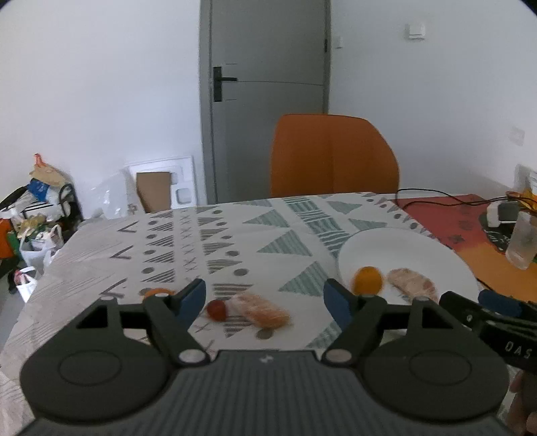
Width across the small red fruit, please. (in mm) Just the number.
22
What's the distance to the small red fruit from the camera position? (in mm) Just the number.
252
